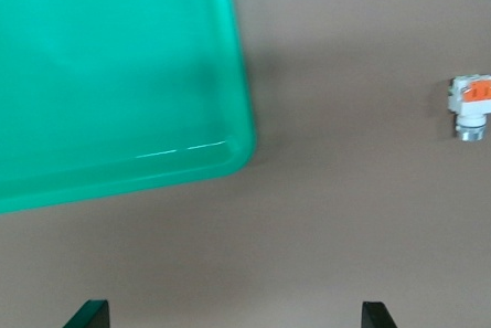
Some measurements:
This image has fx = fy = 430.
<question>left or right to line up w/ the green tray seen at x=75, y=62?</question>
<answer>Left.</answer>
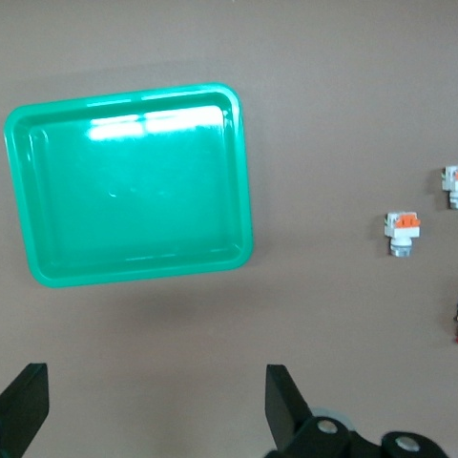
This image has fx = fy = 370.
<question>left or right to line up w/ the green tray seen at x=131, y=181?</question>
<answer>Left.</answer>
